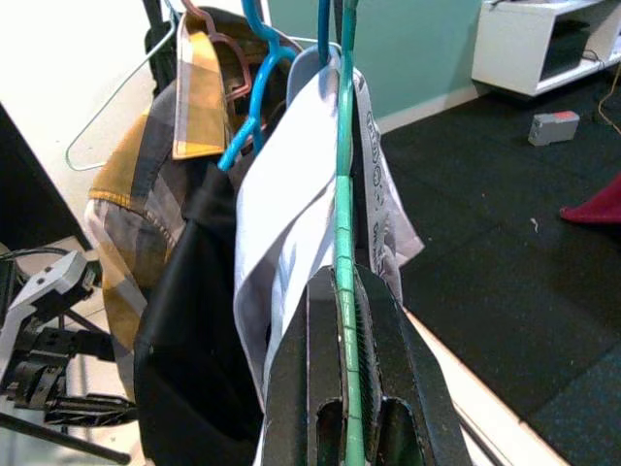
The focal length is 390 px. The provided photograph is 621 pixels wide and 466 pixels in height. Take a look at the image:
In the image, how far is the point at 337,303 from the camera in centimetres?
8.0

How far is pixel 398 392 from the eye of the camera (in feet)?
0.21

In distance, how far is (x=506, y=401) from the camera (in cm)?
81.7

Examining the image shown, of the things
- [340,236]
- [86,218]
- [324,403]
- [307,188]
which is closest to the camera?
[324,403]

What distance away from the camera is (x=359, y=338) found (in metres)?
0.07

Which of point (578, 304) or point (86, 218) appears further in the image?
point (578, 304)

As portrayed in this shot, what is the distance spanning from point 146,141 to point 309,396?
0.24m

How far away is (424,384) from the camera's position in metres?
0.07

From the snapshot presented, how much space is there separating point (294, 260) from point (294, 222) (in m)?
0.02

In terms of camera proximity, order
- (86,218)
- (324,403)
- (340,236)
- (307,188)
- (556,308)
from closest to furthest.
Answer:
(324,403) → (340,236) → (307,188) → (86,218) → (556,308)

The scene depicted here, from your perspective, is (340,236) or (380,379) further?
(340,236)

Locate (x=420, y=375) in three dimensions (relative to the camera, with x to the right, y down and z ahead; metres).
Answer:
(0.019, 0.025, 0.068)

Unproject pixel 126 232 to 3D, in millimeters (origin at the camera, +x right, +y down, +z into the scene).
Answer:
(-123, 4, 263)

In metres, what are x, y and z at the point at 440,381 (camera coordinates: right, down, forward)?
(0.022, 0.026, 0.067)

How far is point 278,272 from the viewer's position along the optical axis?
0.522 ft

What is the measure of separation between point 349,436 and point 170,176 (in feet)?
0.78

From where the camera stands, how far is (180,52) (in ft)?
0.88

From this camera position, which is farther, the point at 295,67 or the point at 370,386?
the point at 295,67

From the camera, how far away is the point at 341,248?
0.09 meters

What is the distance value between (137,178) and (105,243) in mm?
48

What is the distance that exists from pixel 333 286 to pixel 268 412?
3.0 cm

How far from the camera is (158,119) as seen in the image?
0.879ft
